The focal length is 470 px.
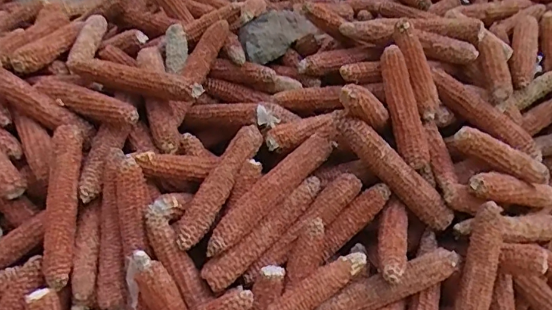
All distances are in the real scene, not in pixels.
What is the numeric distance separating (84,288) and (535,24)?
0.71 meters

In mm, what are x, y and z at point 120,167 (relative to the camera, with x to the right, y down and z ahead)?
(-165, 14, 494)

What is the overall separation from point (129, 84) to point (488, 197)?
433mm

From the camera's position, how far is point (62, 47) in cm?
64.4

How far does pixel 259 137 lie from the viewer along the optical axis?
1.834 feet

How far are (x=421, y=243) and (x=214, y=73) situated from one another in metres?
0.34

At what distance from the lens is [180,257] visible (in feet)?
1.58

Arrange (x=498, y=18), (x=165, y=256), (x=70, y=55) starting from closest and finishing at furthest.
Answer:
(x=165, y=256)
(x=70, y=55)
(x=498, y=18)

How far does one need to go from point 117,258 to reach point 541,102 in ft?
1.92

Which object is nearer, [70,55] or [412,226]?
[412,226]

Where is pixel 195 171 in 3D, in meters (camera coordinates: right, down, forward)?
(-0.092, 0.019, 0.534)

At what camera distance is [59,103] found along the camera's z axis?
1.829 ft

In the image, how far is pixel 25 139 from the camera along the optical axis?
54.8 cm

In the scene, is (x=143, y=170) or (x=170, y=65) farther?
(x=170, y=65)

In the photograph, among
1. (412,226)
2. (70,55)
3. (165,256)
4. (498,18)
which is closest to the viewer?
(165,256)

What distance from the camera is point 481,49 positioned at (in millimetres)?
623

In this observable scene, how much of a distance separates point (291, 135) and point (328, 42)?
0.22m

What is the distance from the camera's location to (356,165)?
0.55 meters

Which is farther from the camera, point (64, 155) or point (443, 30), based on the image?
point (443, 30)

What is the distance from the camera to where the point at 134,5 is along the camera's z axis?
749 mm

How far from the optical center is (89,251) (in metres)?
0.49

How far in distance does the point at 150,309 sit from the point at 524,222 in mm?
428

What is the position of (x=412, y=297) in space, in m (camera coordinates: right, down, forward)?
(0.147, 0.153, 0.504)
